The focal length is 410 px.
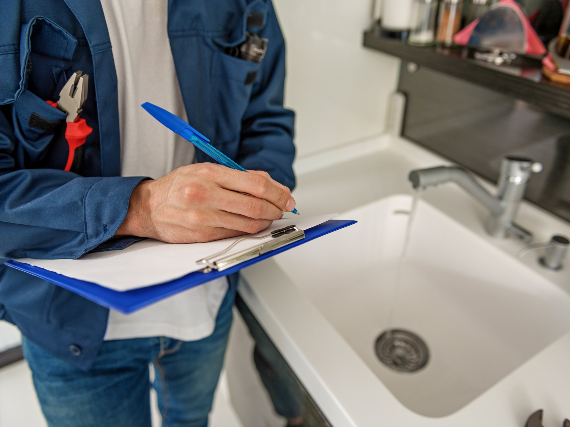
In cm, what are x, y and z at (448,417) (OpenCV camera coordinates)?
(26, 32, 64)

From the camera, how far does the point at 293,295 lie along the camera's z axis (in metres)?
0.84

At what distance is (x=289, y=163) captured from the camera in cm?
82

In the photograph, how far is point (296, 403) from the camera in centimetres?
85

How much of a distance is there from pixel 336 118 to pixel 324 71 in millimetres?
161

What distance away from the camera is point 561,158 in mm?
944

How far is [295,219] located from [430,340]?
65 cm

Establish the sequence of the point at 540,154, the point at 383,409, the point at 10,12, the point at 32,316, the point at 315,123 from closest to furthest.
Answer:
the point at 10,12
the point at 383,409
the point at 32,316
the point at 540,154
the point at 315,123

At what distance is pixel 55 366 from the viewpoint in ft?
2.64

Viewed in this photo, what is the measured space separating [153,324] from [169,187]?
0.42 metres

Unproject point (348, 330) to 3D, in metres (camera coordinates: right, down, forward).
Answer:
(0.16, 0.30, 1.03)

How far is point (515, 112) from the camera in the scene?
1.00m

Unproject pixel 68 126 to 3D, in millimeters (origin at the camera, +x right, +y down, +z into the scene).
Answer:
(-330, -133, 637)

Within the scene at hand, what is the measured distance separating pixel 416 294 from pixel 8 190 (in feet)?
3.10

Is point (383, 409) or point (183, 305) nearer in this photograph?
point (383, 409)

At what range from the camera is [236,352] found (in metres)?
1.23

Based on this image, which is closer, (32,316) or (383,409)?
(383,409)

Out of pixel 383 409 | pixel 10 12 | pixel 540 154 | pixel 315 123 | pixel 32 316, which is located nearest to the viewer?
pixel 10 12

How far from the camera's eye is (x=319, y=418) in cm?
75

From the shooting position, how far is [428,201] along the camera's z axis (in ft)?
3.72

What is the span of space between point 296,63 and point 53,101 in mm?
637

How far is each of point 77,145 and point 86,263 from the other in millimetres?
249
